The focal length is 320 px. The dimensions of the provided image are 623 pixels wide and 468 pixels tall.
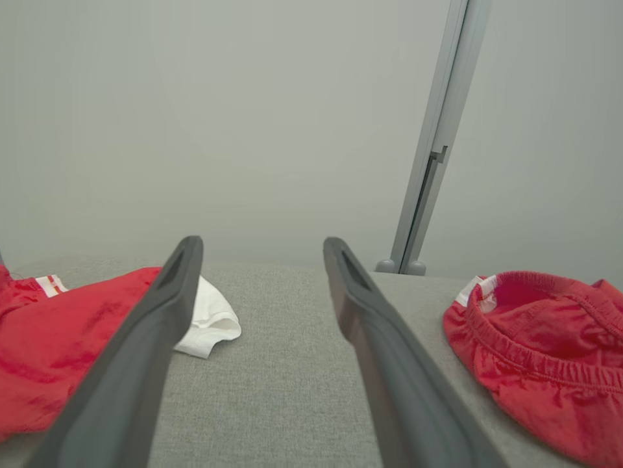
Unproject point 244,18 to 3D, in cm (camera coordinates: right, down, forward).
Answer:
(-11.8, -38.3, 54.2)

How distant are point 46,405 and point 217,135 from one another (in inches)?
21.25

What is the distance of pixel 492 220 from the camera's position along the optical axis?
73.0cm

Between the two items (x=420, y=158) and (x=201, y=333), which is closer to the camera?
(x=201, y=333)

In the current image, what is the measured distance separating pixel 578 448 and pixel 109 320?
0.344 meters

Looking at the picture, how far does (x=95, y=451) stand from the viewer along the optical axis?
4.7 centimetres

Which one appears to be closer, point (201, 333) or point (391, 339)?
point (391, 339)

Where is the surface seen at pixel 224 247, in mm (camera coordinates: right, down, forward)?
(-200, 35, 722)

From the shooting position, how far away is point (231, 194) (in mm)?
671

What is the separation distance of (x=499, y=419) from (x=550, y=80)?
0.635 m

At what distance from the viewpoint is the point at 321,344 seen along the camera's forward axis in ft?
0.978

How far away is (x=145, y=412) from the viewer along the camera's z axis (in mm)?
59

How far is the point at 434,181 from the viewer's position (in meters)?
0.690

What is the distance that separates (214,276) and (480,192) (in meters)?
0.584

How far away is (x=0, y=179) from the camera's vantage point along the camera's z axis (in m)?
0.617

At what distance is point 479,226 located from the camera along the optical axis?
2.408ft

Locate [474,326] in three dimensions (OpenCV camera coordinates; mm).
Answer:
(140, 80, 292)

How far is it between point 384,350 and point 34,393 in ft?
0.724

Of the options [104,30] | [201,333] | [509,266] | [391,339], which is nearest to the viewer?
[391,339]

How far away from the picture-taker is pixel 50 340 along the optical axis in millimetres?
203

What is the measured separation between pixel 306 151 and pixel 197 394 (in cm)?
50.9

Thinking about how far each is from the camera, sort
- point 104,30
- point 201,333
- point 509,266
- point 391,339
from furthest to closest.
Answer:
point 509,266
point 104,30
point 201,333
point 391,339
